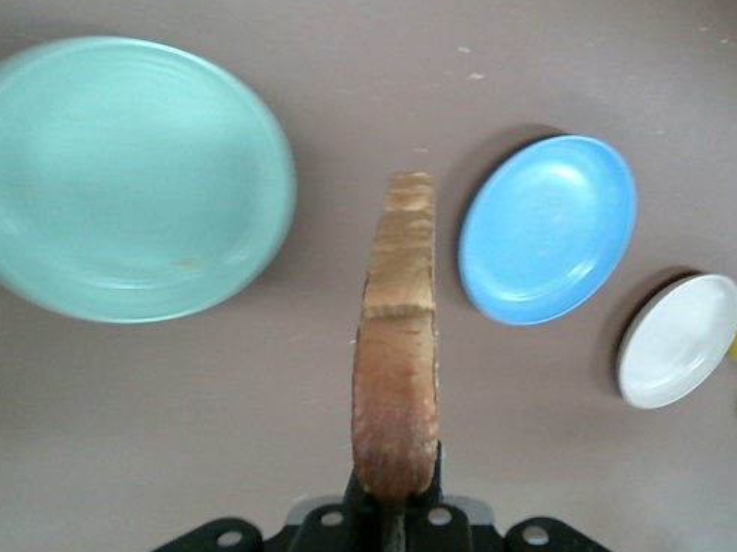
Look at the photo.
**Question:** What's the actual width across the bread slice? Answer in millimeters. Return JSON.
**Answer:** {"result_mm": 18}

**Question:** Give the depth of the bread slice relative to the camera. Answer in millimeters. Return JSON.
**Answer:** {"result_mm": 128}

